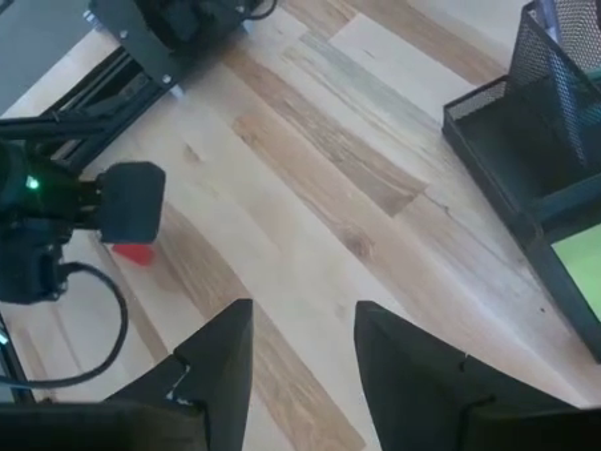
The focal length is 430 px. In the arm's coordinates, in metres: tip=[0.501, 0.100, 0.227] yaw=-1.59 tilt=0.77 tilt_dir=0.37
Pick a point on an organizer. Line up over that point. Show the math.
Organizer: at (569, 161)
Where the gripper would land: (388, 367)
Gap right in the picture ≈ 0.137 m
Gap up in the picture ≈ 0.135 m
Picture right, in the arm's axes = (cos(yaw), sin(yaw)) = (cos(-1.59), sin(-1.59)) = (-0.019, -1.000)
Picture up, in the arm's axes = (-sin(yaw), cos(yaw)) = (1.000, -0.019)
Move = gap right × picture right + gap up × picture up = 0.137 × (-0.019, -1.000) + 0.135 × (1.000, -0.019) = (0.132, -0.140) m
Target = tip + move = (0.501, 0.100) + (0.132, -0.140) = (0.633, -0.040) m
Distance to move = √(0.132² + (-0.140)²) = 0.192 m
Lined up before moving (within 0.02 m)? 0.192 ≥ 0.02, so no
